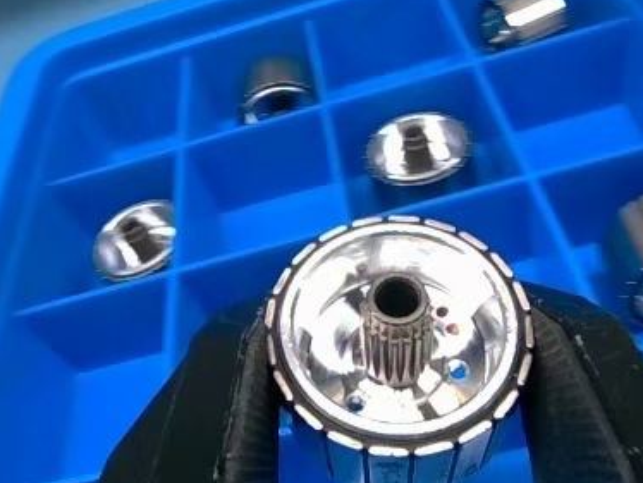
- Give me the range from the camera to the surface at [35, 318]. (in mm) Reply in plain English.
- The z-distance from the camera to the surface at [35, 318] is 196 mm.
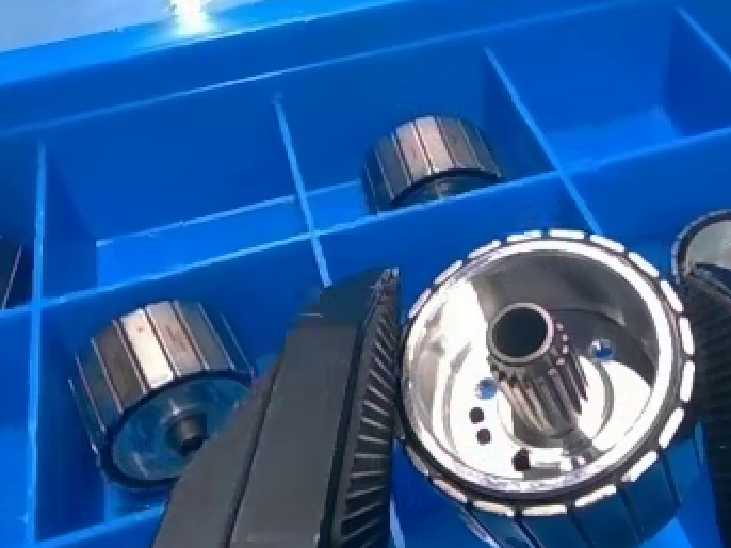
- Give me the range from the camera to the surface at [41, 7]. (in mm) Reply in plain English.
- The z-distance from the camera to the surface at [41, 7] is 328 mm.
